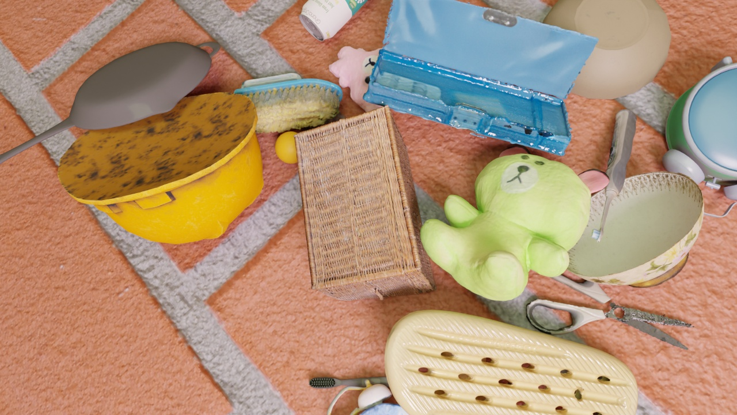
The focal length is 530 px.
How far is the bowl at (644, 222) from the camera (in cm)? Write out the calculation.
Opposite edges: (568, 269), (700, 190)
Real size across the view ≈ 15.6 cm
Size in the image = √((700 − 568)² + (269 − 190)²) = 154 px
Distance = focal length × real size / size in the image = 530 × 15.6 / 154 = 53.7 cm
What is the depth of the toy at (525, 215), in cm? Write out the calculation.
Opposite edges: (539, 155), (474, 293)
Real size across the view ≈ 15.9 cm
Size in the image = √((539 − 474)² + (293 − 155)²) = 153 px
Distance = focal length × real size / size in the image = 530 × 15.9 / 153 = 55.1 cm
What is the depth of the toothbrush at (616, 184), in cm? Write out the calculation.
Opposite edges: (626, 109), (600, 241)
Real size across the view ≈ 14.4 cm
Size in the image = √((626 − 600)² + (241 − 109)²) = 135 px
Distance = focal length × real size / size in the image = 530 × 14.4 / 135 = 56.5 cm
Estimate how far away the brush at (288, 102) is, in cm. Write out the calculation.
Opposite edges: (234, 91), (342, 95)
Real size across the view ≈ 13.9 cm
Size in the image = √((342 − 234)² + (95 − 91)²) = 108 px
Distance = focal length × real size / size in the image = 530 × 13.9 / 108 = 68.2 cm
